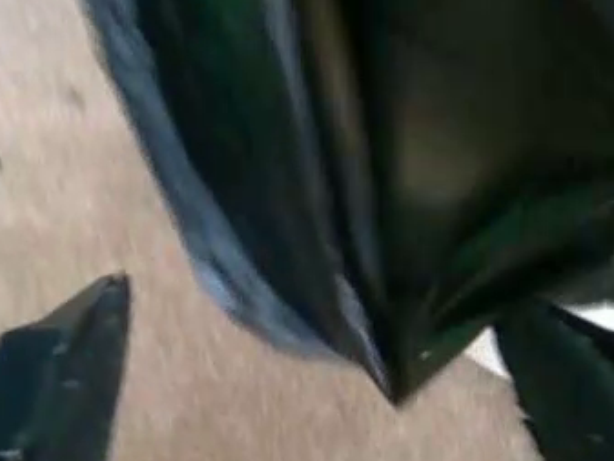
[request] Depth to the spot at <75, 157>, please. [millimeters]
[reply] 460
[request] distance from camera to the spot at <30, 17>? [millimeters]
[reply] 496
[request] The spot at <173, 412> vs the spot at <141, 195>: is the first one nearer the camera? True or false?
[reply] true
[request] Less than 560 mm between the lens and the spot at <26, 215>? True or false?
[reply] true
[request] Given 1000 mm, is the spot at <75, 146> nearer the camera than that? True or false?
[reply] true
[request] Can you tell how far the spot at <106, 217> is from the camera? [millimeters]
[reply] 449
